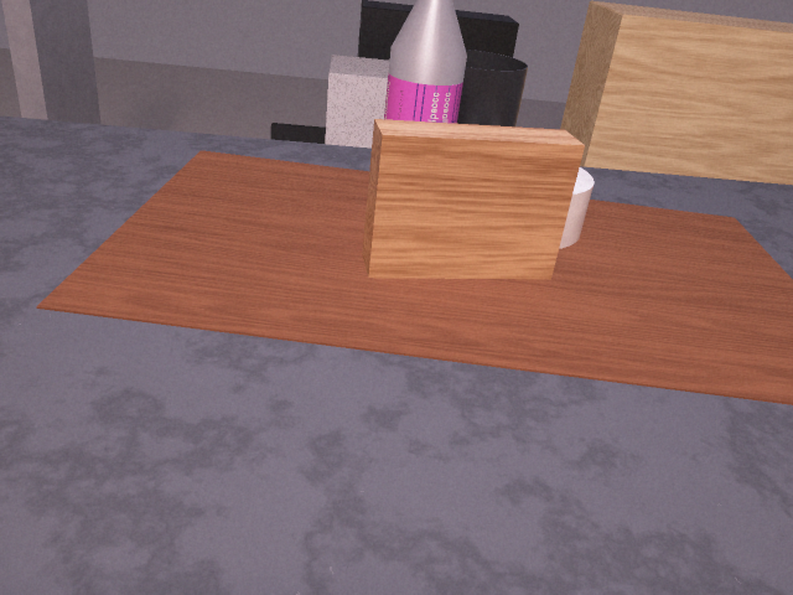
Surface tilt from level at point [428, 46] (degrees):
66
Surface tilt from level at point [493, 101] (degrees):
89
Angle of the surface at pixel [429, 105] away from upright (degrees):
0
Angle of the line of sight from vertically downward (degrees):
60
